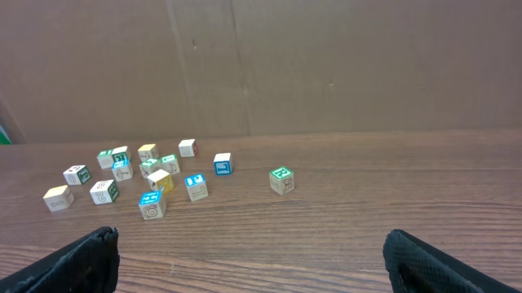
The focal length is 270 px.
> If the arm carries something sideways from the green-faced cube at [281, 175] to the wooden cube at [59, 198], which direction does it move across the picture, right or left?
left
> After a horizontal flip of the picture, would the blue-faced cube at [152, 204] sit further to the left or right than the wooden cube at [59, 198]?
left
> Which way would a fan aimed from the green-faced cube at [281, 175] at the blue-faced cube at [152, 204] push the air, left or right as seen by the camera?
left
